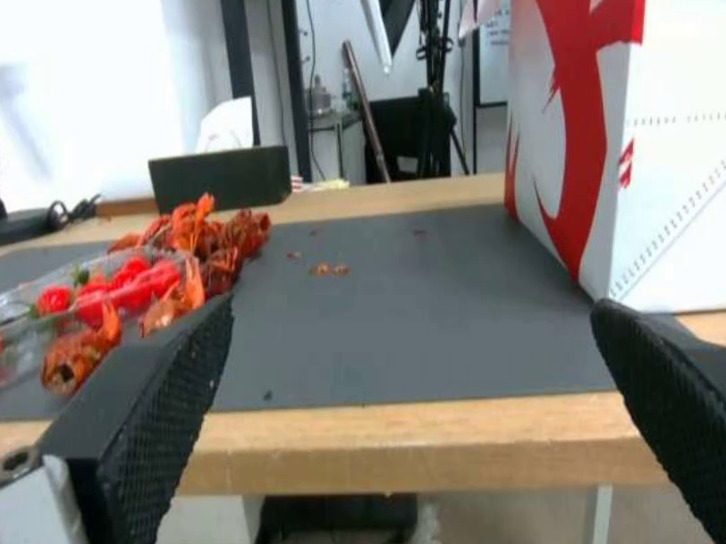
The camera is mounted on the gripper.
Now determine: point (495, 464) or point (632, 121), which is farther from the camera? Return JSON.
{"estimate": "point (632, 121)"}
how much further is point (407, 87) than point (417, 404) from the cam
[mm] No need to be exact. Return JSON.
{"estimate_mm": 2699}
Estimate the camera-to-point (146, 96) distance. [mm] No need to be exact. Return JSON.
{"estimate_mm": 837}
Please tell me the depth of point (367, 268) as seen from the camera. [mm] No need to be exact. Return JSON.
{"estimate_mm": 434}
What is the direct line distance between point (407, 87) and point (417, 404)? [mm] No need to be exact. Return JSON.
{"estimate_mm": 2884}
